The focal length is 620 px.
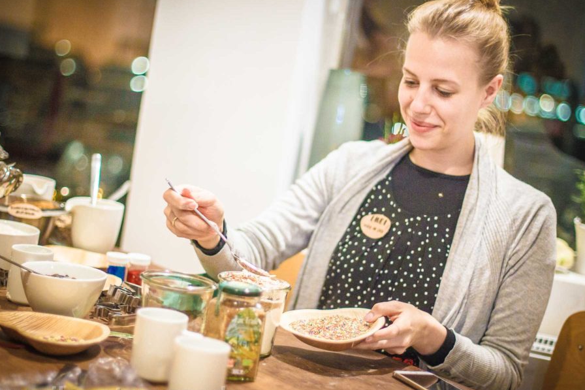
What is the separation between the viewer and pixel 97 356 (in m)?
1.05

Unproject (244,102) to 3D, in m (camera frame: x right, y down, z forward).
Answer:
(-0.23, -0.43, 2.91)

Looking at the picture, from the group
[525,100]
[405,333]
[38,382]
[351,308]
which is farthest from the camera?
[525,100]

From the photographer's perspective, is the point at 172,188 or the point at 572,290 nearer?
the point at 172,188

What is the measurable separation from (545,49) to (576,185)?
62 cm

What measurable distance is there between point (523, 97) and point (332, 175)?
126 cm

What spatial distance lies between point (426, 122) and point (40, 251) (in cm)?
105

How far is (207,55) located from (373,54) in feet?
2.78

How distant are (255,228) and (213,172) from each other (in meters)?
1.21

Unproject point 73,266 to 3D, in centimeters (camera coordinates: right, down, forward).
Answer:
(-44, 14, 124)

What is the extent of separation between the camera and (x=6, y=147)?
11.8ft

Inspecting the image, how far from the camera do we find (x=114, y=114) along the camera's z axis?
13.6 feet

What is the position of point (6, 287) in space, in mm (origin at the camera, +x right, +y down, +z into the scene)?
(-597, 192, 1297)

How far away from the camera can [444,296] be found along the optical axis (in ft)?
5.55

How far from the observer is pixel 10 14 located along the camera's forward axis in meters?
3.38

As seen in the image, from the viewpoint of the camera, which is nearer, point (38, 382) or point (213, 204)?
point (38, 382)

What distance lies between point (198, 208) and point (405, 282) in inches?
25.3

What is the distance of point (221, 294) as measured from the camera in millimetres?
1024

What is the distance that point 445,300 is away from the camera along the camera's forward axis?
1.69m

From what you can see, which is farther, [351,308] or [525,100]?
[525,100]

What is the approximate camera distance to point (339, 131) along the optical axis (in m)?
2.89

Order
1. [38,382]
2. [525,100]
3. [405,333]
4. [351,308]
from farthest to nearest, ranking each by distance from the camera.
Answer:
[525,100], [351,308], [405,333], [38,382]

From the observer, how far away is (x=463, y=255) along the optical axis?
5.64 ft
